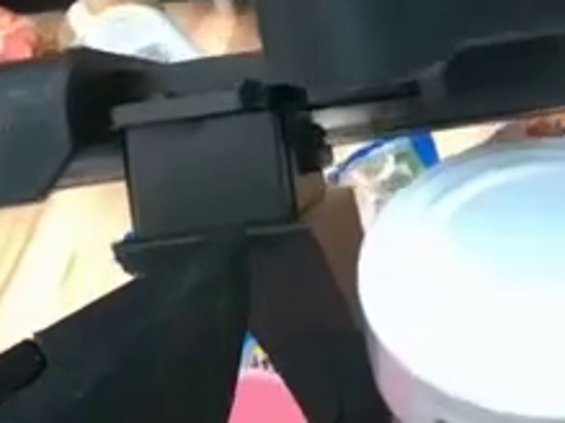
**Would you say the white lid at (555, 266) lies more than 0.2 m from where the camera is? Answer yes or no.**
no

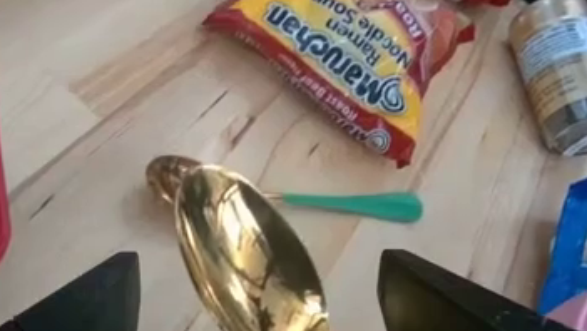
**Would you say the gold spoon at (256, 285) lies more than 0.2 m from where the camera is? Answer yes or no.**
no

